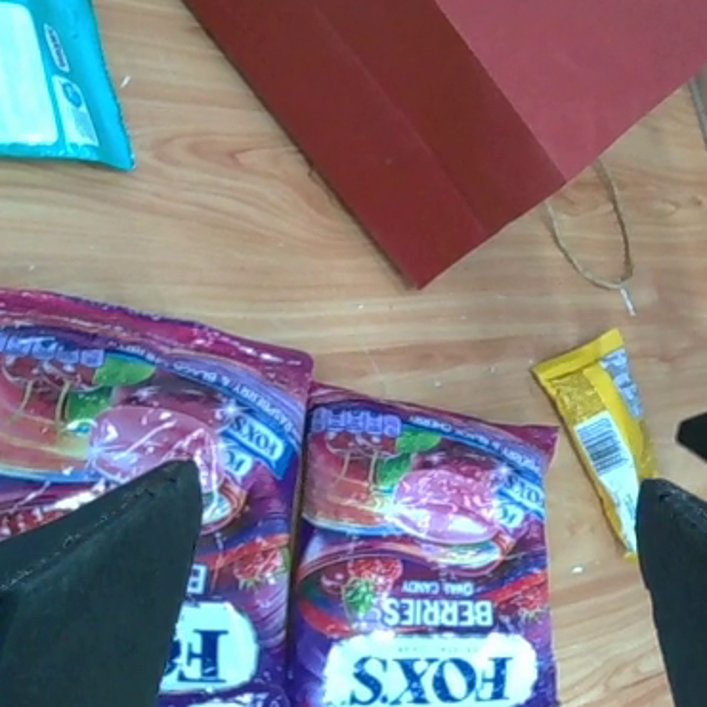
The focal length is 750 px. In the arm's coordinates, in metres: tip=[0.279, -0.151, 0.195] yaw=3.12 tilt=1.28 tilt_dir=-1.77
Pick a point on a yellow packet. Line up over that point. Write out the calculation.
Yellow packet: pixel (587, 381)
Going straight down, the gripper lands at: (178, 574)
Gap right in the image ≈ 0.209 m
Gap up in the image ≈ 0.124 m
Image right, in the arm's axes = (cos(yaw), sin(yaw)) = (cos(3.12), sin(3.12)) = (-1.000, 0.022)
Image up, in the arm's axes = (-sin(yaw), cos(yaw)) = (-0.022, -1.000)
Move = gap right × image right + gap up × image up = 0.209 × (-1.000, 0.022) + 0.124 × (-0.022, -1.000) = (-0.212, -0.119) m
Target = tip + move = (0.279, -0.151) + (-0.212, -0.119) = (0.067, -0.270) m
Length of the move = √((-0.212)² + (-0.119)²) = 0.243 m
Lined up before moving (within 0.02 m)? 0.243 ≥ 0.02, so no
